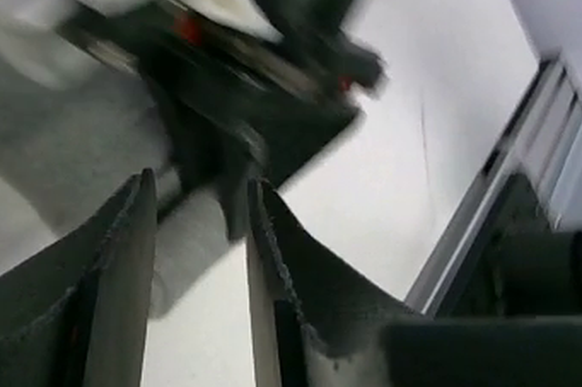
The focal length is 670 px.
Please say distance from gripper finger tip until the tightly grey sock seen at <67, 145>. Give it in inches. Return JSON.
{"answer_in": 5.6}

